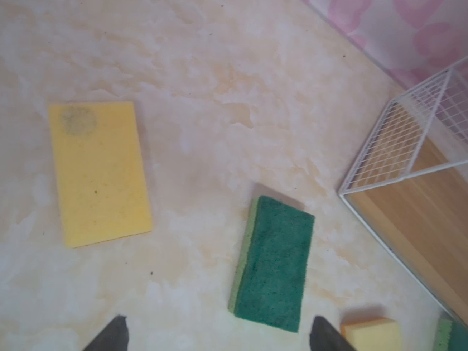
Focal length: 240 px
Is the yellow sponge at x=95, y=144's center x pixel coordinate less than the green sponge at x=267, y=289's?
yes
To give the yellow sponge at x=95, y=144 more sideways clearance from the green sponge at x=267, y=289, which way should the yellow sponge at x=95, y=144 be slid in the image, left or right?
left
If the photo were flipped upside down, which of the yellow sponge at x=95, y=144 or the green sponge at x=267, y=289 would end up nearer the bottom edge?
the yellow sponge
